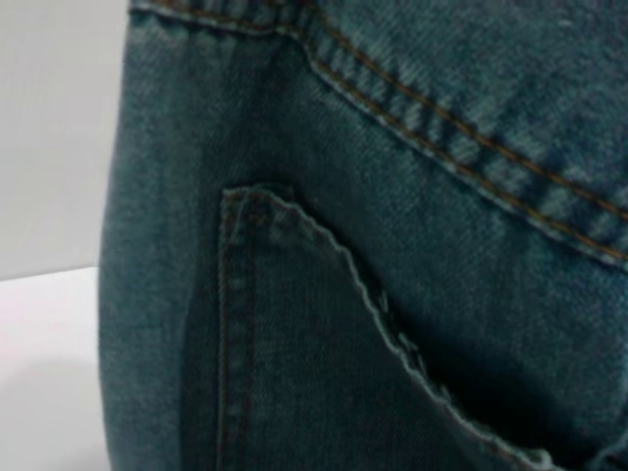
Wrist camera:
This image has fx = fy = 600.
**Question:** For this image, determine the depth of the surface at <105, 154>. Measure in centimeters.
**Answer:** 36.9cm

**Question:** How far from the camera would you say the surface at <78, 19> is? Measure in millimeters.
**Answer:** 311mm

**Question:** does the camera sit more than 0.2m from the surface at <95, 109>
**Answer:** yep

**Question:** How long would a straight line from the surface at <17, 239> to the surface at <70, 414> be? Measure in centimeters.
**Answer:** 12.3cm

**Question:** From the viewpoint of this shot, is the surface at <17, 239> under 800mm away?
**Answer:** yep

